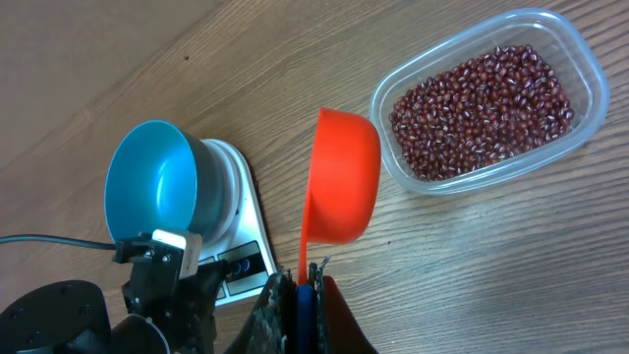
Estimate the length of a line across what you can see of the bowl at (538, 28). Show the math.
Actual size ≈ 12.2 cm
Edges: (455, 35), (520, 174)
Apparent size = sqrt((520 - 455)^2 + (174 - 35)^2) = 153 px
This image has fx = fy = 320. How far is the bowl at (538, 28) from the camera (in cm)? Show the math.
Distance from the camera = focal length * actual size / apparent size = 320 * 12.2 / 153 = 25.5 cm
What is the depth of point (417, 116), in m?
0.295
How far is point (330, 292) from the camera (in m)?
0.079
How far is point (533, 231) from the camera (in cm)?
27.9
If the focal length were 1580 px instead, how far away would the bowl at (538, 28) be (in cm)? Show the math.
Distance from the camera = focal length * actual size / apparent size = 1580 * 12.2 / 153 = 126.0 cm
